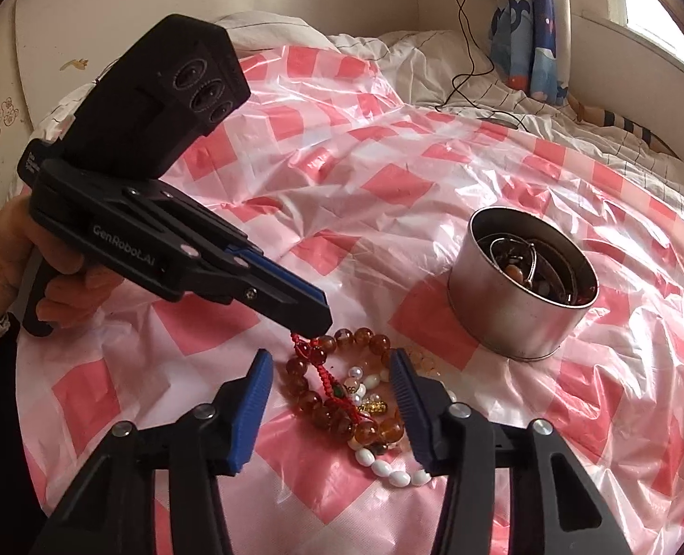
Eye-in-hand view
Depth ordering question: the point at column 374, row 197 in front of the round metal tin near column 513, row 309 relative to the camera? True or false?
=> false
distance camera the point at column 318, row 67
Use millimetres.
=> About 379 mm from the camera.
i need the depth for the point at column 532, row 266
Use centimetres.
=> The point at column 532, row 266 sits about 15.2 cm away.
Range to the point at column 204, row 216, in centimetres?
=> Looks like 14.9 cm.
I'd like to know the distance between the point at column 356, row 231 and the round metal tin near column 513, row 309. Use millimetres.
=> Close to 146 mm.
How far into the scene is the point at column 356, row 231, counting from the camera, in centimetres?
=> The point at column 356, row 231 sits about 24.3 cm away.
